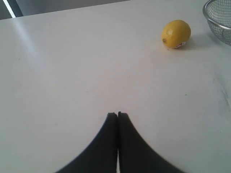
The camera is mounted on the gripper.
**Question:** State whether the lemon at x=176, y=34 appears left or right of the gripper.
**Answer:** Hmm, right.

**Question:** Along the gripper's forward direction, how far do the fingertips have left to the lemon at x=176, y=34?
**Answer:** Still 26.9 cm.

